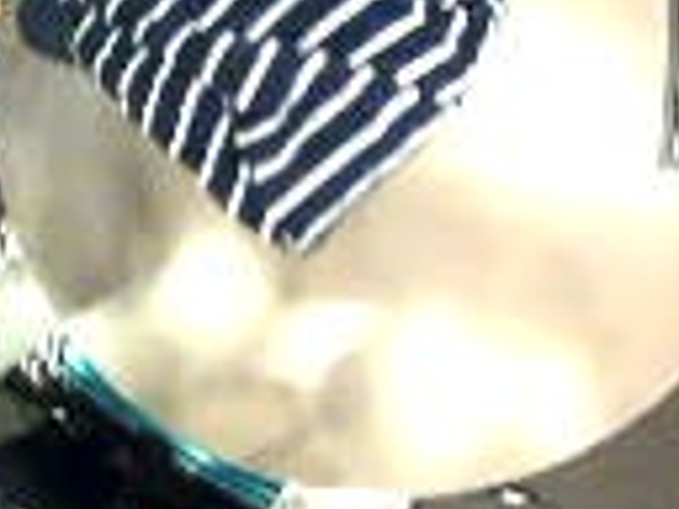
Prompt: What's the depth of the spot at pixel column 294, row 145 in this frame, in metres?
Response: 0.270 meters

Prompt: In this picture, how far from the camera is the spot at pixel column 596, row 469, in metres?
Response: 1.266 meters

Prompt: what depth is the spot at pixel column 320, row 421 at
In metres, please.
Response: 0.385 meters

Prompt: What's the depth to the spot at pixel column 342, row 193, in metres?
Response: 0.277 meters

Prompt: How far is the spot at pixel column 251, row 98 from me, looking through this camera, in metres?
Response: 0.253 meters

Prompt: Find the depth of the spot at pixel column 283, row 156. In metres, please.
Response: 0.277 meters

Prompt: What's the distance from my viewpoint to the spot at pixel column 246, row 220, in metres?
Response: 0.310 meters

